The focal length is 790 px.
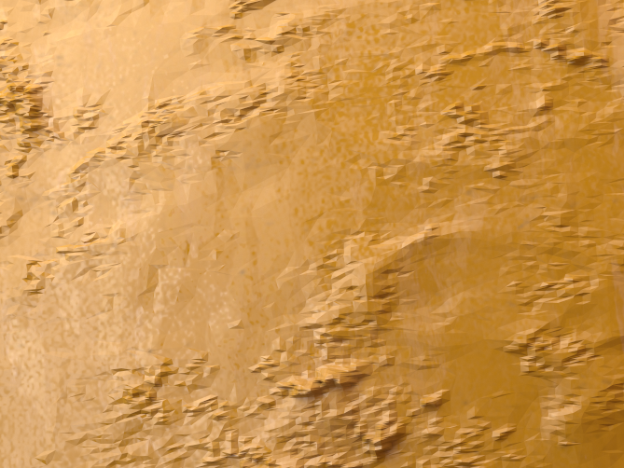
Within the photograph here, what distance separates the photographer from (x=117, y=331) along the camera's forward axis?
112cm

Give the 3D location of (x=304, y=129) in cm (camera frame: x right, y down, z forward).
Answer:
(-1, -13, 105)

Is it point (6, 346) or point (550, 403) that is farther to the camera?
point (6, 346)

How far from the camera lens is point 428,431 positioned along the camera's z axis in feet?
3.17

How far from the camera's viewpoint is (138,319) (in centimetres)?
111

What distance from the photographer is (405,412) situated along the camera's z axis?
38.6 inches

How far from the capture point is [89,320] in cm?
114

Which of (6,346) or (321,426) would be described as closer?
(321,426)

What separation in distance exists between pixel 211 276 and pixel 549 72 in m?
0.49

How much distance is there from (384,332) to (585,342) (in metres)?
0.25

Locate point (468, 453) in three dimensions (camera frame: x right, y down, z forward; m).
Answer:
(0.19, 0.27, 0.95)

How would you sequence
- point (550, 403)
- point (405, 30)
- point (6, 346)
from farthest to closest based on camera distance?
1. point (6, 346)
2. point (405, 30)
3. point (550, 403)

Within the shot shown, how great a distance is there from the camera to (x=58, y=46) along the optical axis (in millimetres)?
1177

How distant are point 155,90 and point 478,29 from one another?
0.42 metres

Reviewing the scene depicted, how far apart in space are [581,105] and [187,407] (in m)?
0.62

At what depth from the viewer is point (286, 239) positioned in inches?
41.3

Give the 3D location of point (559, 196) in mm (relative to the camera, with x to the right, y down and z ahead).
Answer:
(290, -47, 926)

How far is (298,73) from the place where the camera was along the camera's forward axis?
1.06 meters

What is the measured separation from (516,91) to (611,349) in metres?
0.34

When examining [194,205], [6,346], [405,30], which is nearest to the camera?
[405,30]

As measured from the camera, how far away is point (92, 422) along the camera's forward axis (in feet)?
3.70

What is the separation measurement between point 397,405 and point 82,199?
49cm

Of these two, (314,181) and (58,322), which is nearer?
(314,181)
